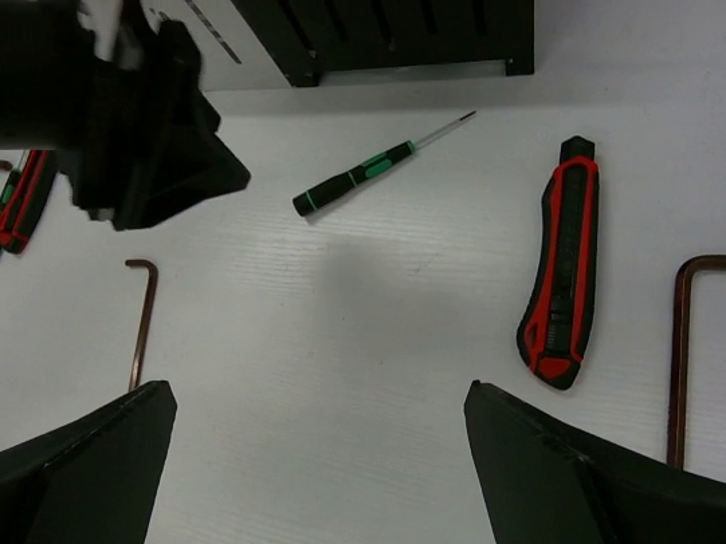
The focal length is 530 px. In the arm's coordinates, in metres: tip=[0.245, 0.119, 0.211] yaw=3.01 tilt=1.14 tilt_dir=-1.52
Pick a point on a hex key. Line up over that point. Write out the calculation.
Hex key: at (706, 261)
Spot straight below the gripper: (442, 426)
Offset right in the picture ≈ 0.155 m
Offset up in the picture ≈ 0.088 m
Picture right, in the arm's axes = (cos(yaw), sin(yaw)) = (cos(3.01), sin(3.01)) = (-0.991, 0.131)
Picture up, in the arm's axes = (-sin(yaw), cos(yaw)) = (-0.131, -0.991)
Move = offset right × picture right + offset up × picture up = 0.155 × (-0.991, 0.131) + 0.088 × (-0.131, -0.991) = (-0.165, -0.067) m
Target = tip + move = (0.245, 0.119) + (-0.165, -0.067) = (0.080, 0.052) m
Distance to move = √((-0.165)² + (-0.067)²) = 0.178 m
Lined up to begin with (within 0.02 m)? 0.178 ≥ 0.02, so no
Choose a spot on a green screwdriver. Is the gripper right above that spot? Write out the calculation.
Green screwdriver: at (334, 188)
Spot straight below the gripper: (442, 426)
Offset right in the picture ≈ -0.068 m
Offset up in the picture ≈ 0.175 m
Picture right, in the arm's axes = (cos(yaw), sin(yaw)) = (cos(3.01), sin(3.01)) = (-0.991, 0.131)
Picture up, in the arm's axes = (-sin(yaw), cos(yaw)) = (-0.131, -0.991)
Move = offset right × picture right + offset up × picture up = -0.068 × (-0.991, 0.131) + 0.175 × (-0.131, -0.991) = (0.044, -0.182) m
Target = tip + move = (0.245, 0.119) + (0.044, -0.182) = (0.289, -0.063) m
Distance to move = √(0.044² + (-0.182)²) = 0.187 m
Lined up (within 0.02 m)? 0.187 ≥ 0.02, so no
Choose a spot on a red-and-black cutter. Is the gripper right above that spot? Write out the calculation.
Red-and-black cutter: at (554, 328)
Spot straight below the gripper: (442, 426)
Offset right in the picture ≈ 0.071 m
Offset up in the picture ≈ 0.054 m
Picture right, in the arm's axes = (cos(yaw), sin(yaw)) = (cos(3.01), sin(3.01)) = (-0.991, 0.131)
Picture up, in the arm's axes = (-sin(yaw), cos(yaw)) = (-0.131, -0.991)
Move = offset right × picture right + offset up × picture up = 0.071 × (-0.991, 0.131) + 0.054 × (-0.131, -0.991) = (-0.077, -0.044) m
Target = tip + move = (0.245, 0.119) + (-0.077, -0.044) = (0.168, 0.075) m
Distance to move = √((-0.077)² + (-0.044)²) = 0.089 m
Lined up (within 0.02 m)? 0.089 ≥ 0.02, so no
